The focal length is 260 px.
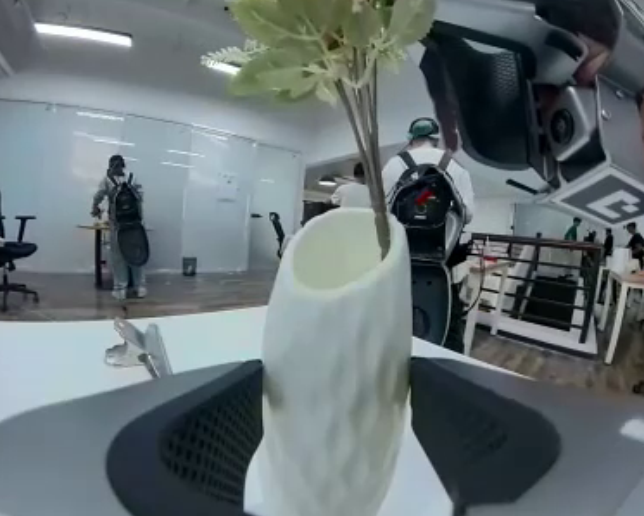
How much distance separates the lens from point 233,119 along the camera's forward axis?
4.008 meters

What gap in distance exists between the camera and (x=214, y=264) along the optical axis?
4217mm

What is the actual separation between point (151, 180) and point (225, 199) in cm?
120.4

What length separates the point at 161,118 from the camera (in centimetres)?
332.7

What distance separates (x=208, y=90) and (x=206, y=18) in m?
1.278

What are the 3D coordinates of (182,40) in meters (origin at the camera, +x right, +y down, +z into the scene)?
(-2.146, -3.145, 2.866)

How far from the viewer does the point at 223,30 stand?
2632 mm

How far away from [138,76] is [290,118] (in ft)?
9.040

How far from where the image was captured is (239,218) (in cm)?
438.3

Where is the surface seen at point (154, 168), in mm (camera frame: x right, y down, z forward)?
(-2518, -1288, 3417)

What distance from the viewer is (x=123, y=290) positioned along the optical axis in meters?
2.437

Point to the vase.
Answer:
(335, 387)

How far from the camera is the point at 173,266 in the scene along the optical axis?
149.07 inches

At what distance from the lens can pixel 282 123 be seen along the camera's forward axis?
4.560 meters
